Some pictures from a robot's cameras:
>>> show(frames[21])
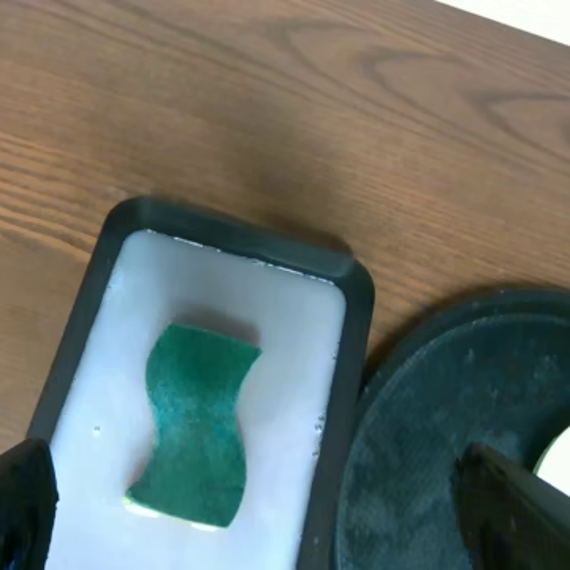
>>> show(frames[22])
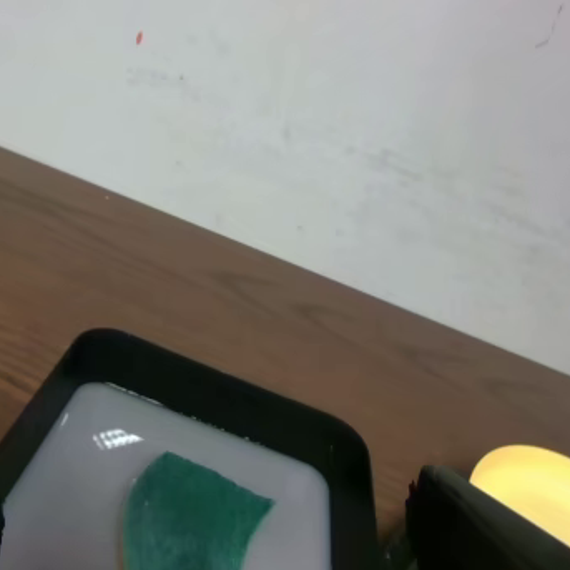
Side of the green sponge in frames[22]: left.
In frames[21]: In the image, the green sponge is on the left.
